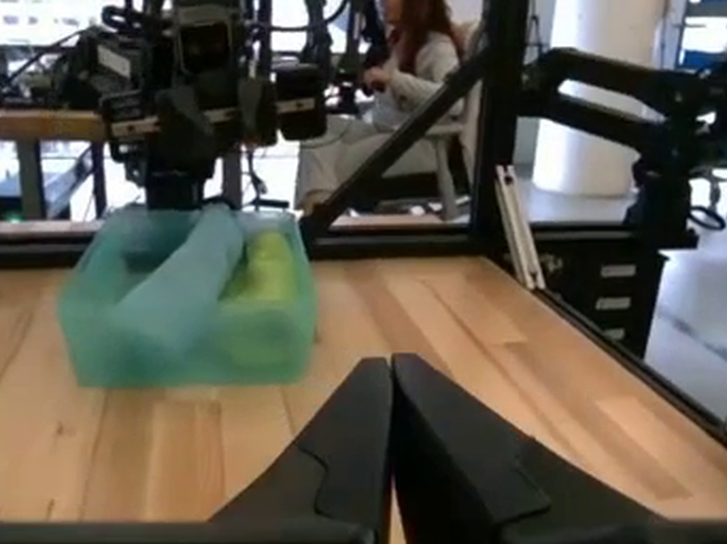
the basket at column 188, row 334 side relative to gripper (left/right) = left
the basket at column 188, row 334 along-axis offset from the fingertips = 342 mm
